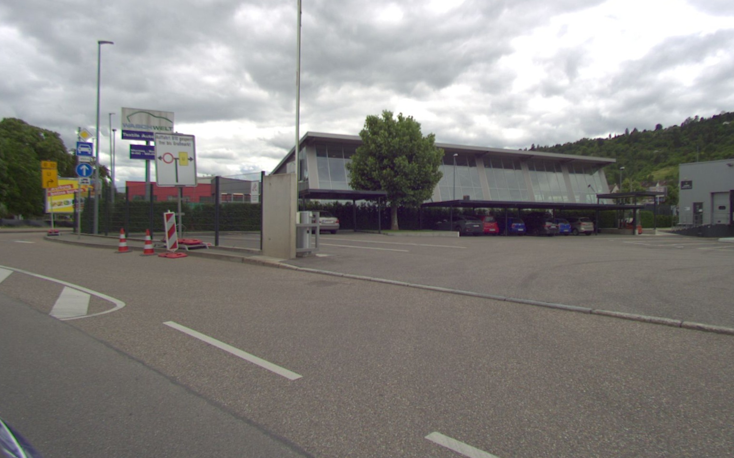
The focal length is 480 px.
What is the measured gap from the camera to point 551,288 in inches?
309

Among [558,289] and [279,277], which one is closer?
[558,289]

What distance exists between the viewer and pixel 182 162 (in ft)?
49.9

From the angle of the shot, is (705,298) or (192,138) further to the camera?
(192,138)

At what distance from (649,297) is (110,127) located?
5094cm

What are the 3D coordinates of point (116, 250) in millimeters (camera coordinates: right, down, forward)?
(-8499, 687, 16731)

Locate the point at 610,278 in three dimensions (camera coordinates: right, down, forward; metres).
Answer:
(4.56, 0.91, 8.70)

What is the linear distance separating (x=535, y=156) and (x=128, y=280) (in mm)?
59212

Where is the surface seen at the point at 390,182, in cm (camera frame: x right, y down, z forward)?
(167, -317, 3282)

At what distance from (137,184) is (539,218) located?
6335 centimetres

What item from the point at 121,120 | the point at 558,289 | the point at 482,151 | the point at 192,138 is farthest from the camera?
the point at 482,151

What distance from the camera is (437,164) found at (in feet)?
113

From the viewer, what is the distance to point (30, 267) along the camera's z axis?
516 inches

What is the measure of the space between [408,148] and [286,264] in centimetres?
2351

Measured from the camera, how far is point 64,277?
1117 centimetres

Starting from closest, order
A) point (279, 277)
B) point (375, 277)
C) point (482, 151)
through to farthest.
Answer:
point (375, 277) → point (279, 277) → point (482, 151)

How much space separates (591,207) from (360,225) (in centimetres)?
2062

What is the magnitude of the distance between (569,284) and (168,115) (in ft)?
137

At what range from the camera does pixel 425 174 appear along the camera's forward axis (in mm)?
33173

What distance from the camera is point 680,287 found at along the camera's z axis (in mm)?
7542

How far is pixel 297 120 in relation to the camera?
1242 centimetres

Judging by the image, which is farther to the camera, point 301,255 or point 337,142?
point 337,142

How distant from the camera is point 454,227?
3385cm
